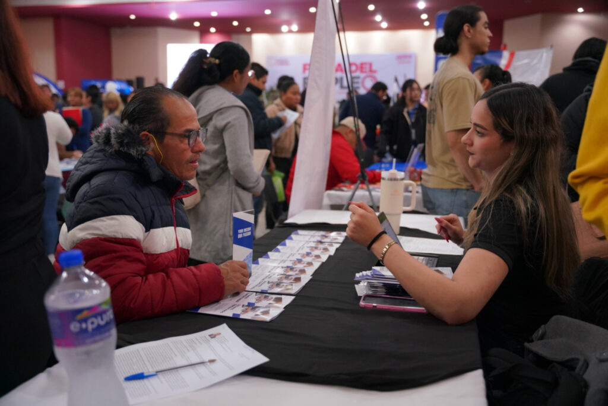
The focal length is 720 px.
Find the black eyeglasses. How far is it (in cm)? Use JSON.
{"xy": [188, 135], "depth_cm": 159.3}
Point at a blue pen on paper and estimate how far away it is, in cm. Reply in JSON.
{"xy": [156, 373], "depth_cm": 118.8}
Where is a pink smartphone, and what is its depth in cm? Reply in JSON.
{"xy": [390, 303], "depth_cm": 146.2}
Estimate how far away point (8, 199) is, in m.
1.382
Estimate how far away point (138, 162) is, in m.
1.499
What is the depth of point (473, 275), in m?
1.374
